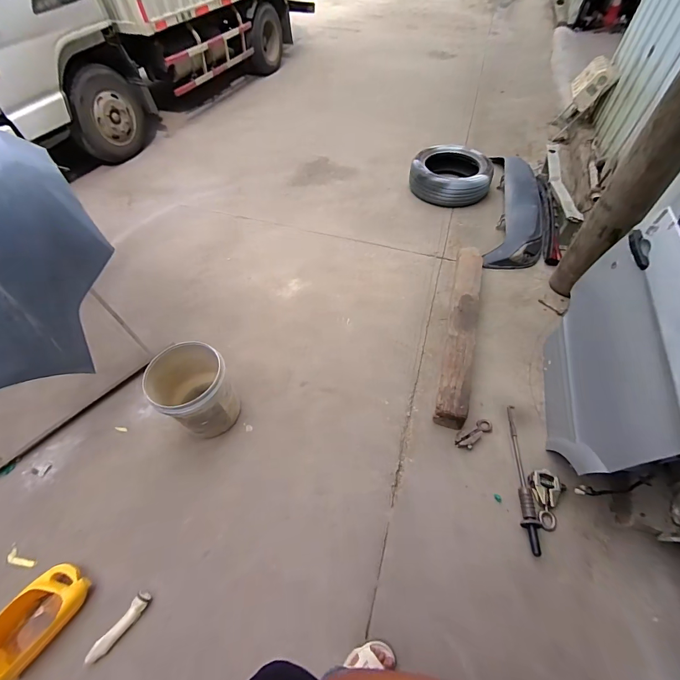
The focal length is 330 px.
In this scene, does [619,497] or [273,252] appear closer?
[619,497]

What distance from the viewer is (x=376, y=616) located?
1.127 metres

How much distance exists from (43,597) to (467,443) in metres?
1.637

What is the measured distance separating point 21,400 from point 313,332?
1418 mm

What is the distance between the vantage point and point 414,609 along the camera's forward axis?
1136mm

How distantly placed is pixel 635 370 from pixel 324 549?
1.307m

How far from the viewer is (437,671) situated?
1.037 meters

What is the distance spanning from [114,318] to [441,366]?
164.1 cm

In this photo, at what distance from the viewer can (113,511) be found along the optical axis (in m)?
1.311

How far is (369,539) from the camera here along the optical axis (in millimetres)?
1251

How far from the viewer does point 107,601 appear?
1131mm

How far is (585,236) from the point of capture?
1.707 metres

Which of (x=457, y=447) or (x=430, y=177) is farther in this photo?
(x=430, y=177)

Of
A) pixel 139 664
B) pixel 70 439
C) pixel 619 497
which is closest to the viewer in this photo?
pixel 139 664

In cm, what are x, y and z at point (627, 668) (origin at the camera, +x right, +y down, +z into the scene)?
(89.0, 101.7, 103.0)

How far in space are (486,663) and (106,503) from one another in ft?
4.839

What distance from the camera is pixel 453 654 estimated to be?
3.504 ft

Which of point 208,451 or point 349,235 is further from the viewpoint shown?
point 349,235

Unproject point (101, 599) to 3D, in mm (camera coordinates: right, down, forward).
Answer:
(-812, 883, 1132)

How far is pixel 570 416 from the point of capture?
53.16 inches

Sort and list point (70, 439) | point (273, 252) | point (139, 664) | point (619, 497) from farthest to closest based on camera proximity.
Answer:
1. point (273, 252)
2. point (70, 439)
3. point (619, 497)
4. point (139, 664)

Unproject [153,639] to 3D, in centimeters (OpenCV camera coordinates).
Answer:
(-61.9, 99.7, 110.5)

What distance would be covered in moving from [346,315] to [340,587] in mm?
1261
